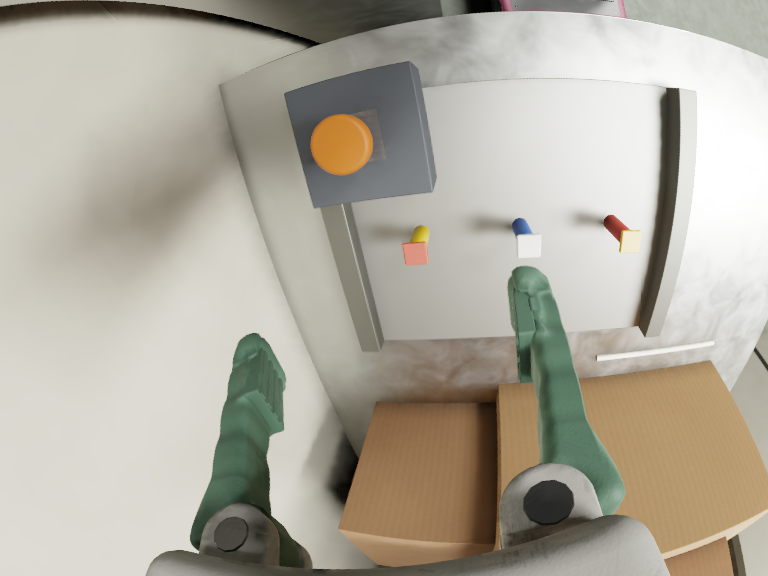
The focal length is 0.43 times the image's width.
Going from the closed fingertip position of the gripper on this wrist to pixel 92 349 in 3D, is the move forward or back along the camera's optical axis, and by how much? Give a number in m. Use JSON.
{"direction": "forward", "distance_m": 0.059}

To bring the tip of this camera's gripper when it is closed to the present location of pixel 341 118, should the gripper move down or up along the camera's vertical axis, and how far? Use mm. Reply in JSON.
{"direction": "up", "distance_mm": 142}

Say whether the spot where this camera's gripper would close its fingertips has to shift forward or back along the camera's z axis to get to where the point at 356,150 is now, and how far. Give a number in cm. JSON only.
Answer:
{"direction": "forward", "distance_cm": 9.3}

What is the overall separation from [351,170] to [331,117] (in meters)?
0.044

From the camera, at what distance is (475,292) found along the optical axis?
421 mm

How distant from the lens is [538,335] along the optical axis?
88mm

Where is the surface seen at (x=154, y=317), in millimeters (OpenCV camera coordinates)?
(-225, 29, 265)

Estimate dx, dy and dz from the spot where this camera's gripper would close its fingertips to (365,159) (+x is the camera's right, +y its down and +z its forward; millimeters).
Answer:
(-16, -114, 98)

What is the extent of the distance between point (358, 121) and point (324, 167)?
0.045 meters

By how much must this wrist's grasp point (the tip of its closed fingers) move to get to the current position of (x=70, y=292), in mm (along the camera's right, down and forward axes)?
(-253, -14, 42)

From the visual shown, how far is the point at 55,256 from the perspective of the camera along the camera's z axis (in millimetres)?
162

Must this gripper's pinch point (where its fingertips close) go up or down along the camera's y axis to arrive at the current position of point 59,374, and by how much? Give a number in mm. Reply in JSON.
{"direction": "down", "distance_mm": 50}

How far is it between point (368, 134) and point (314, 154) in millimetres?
45

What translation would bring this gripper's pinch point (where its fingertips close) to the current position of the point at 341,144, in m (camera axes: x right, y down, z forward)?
(-0.033, -0.125, 0.093)

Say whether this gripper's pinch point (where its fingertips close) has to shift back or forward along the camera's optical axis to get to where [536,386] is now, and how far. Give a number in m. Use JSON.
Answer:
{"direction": "back", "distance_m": 0.049}

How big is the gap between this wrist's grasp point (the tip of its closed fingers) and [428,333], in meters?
0.348

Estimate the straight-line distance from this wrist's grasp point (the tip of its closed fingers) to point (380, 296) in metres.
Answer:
0.321

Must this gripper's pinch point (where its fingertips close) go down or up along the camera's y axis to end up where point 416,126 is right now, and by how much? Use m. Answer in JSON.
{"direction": "up", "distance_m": 0.155}

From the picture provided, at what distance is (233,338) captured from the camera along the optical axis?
14.96 inches

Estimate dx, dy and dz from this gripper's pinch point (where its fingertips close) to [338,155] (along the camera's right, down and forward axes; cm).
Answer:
(-3.6, -11.8, 9.8)
